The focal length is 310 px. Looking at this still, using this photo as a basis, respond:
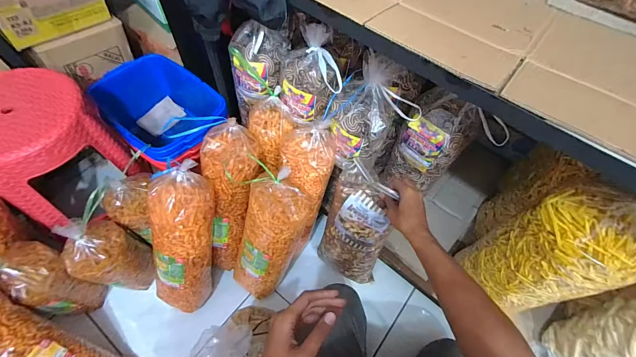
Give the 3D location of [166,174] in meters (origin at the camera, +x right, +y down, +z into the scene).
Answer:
(-0.350, -0.008, 0.709)

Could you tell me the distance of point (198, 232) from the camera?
0.737 m

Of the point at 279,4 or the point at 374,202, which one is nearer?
the point at 279,4

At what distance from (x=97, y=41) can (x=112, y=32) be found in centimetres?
5.4

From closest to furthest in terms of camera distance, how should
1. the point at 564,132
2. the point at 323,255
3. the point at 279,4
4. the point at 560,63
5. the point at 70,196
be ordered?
the point at 564,132, the point at 560,63, the point at 279,4, the point at 323,255, the point at 70,196

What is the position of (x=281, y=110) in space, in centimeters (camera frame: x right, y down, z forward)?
(-9.7, -18.1, 81.3)

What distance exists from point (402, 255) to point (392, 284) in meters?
0.107

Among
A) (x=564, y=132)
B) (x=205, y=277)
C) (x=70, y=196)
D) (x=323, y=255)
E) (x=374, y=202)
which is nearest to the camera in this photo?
(x=564, y=132)

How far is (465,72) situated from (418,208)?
0.284m

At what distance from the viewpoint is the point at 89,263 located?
74.6 cm

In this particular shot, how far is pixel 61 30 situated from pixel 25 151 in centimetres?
43.6

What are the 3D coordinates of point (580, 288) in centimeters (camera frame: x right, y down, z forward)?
(51.5, 21.5, 60.2)

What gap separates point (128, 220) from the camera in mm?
827

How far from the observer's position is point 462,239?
1072 mm

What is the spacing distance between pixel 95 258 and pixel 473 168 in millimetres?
1257

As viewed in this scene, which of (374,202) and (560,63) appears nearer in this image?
(560,63)

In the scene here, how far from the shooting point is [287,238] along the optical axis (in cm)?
76.0

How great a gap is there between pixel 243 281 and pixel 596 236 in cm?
84.5

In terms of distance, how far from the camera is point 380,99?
0.687 metres

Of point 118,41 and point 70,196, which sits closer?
point 118,41

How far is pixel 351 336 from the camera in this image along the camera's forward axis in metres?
0.750

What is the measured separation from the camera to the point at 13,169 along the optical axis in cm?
68.5

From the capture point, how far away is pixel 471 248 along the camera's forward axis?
0.871 meters
